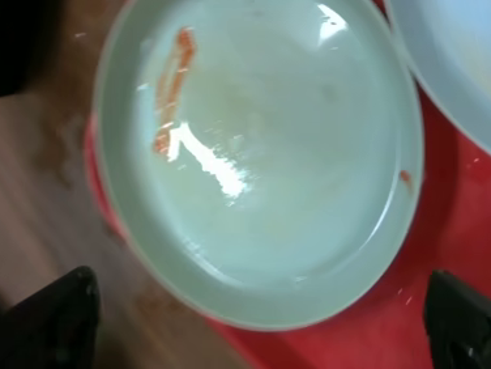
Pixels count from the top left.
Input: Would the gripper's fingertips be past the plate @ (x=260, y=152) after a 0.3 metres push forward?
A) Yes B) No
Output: A)
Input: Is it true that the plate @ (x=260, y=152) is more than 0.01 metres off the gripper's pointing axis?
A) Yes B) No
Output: A)
